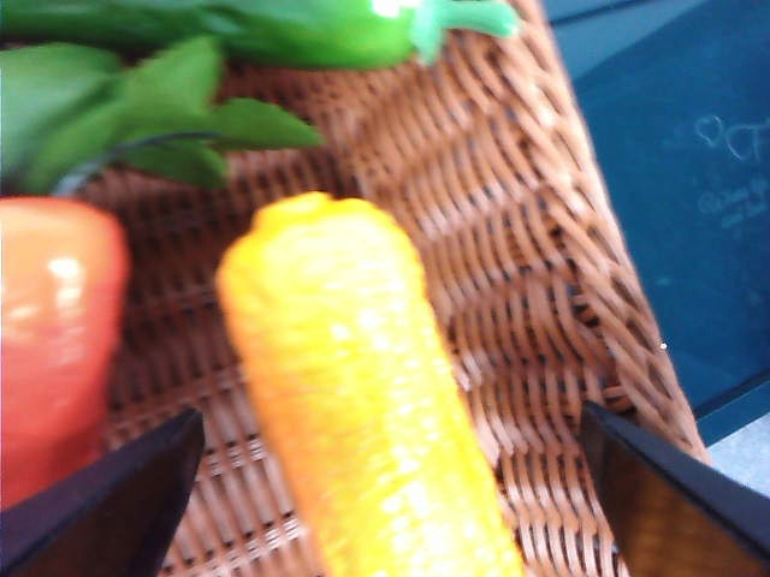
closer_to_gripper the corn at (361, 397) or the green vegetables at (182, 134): the corn
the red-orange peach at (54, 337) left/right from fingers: 6.9 cm to the left
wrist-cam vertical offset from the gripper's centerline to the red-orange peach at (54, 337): 2.3 cm up
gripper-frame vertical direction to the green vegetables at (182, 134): up
